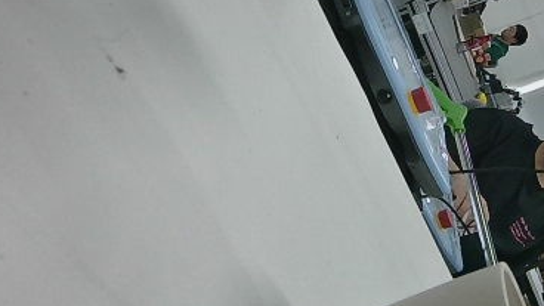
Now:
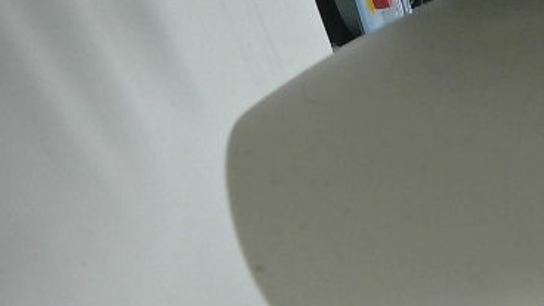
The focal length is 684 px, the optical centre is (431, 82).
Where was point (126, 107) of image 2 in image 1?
[321, 294]
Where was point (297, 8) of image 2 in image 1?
[372, 140]
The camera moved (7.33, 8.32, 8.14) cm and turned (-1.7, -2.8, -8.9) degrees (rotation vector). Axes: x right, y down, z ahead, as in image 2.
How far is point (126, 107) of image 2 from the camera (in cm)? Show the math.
Match in image 1: (321, 294)
Lens distortion: small
Without the rotation = (321, 294) rotated by (1.7, 2.8, 8.9) degrees = (326, 254)
Disparity in x = 326 − 126 = 200 px
Pixels from centre = 326 − 431 = -105 px
Depth = (focal length × move right − pixels from centre × move ahead) / disparity = (684 × 7.33 − (-105) × 8.14) / 200 = (5013.72 − (-854.7)) / 200 = 5868.42 / 200 = 29.3 cm
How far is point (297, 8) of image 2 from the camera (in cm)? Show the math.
Match in image 1: (372, 140)
Lens distortion: small
Without the rotation = (372, 140) rotated by (1.7, 2.8, 8.9) degrees = (399, 112)
Disparity in y = 112 − 8 = 104 px
Pixels from centre = 112 − 82 = 30 px
Depth = (focal length × move down − pixels from centre × move ahead) / disparity = (684 × 8.32 − 30 × 8.14) / 104 = (5690.88 − 244.2) / 104 = 5446.68 / 104 = 52.4 cm
